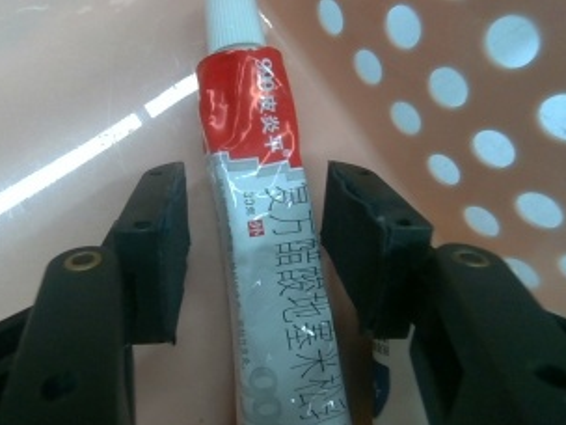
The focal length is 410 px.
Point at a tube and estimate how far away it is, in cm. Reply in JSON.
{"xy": [293, 412], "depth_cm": 9.5}
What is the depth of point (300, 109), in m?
0.114
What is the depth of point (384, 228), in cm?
7.1
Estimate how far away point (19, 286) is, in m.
0.105
